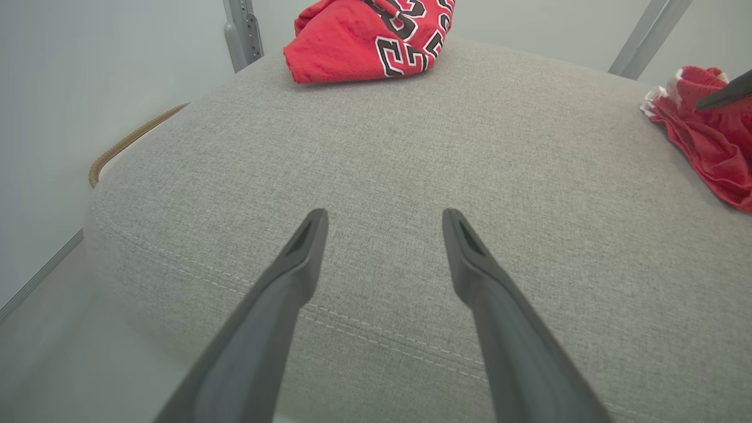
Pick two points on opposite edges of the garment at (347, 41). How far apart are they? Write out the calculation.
Real size ≈ 15.5 cm
Opposite edges: (292, 41), (443, 41)
Size in pixels = 443 - 292 = 151 px
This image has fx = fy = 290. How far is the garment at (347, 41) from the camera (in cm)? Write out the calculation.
Depth = focal length × real size / size in pixels = 290 × 15.5 / 151 = 29.8 cm
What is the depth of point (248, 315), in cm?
6.4
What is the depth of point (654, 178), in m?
0.228
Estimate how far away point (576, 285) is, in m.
0.172
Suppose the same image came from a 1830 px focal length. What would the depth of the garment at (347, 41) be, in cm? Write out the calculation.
Depth = focal length × real size / size in pixels = 1830 × 15.5 / 151 = 187.8 cm
